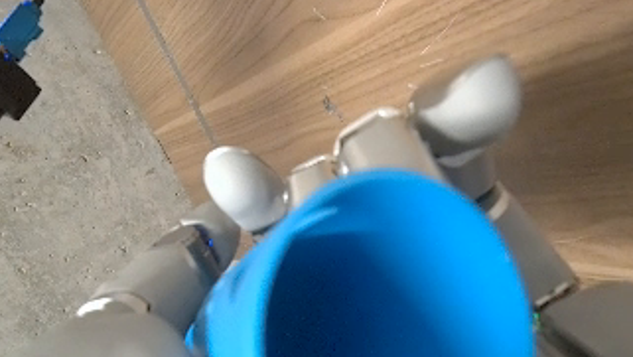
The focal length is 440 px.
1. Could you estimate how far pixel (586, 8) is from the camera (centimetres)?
20.9 cm.
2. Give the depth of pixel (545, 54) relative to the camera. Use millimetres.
231 mm.
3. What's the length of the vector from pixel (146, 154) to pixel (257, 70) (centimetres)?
41.1 cm.
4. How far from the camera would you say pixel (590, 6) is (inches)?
8.2 in.
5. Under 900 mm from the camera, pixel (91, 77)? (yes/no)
Yes.
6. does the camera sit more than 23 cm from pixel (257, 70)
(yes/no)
Yes.
